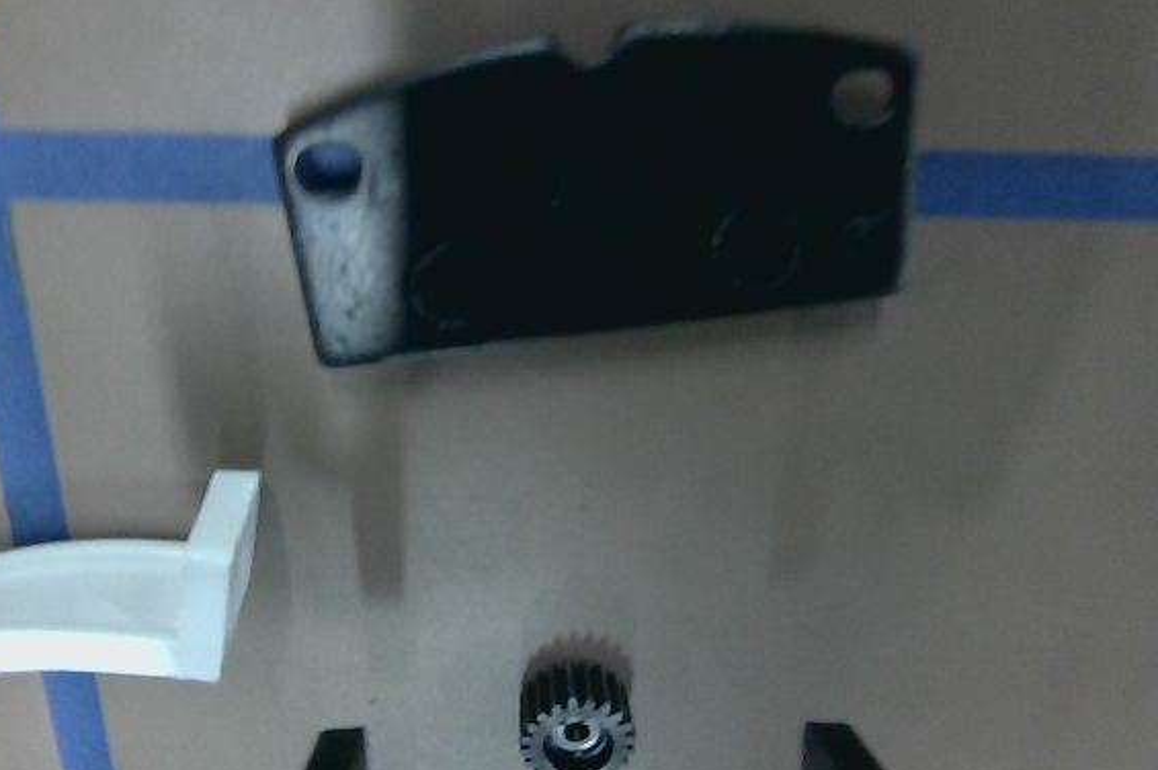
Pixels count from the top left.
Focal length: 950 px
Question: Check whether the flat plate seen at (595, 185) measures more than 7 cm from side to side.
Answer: No

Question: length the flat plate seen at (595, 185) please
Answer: It comes to about 8.8 cm.

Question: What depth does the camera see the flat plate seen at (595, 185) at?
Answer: 13.4 cm from the camera.

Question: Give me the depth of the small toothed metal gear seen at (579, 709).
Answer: Estimated at 17.4 cm.

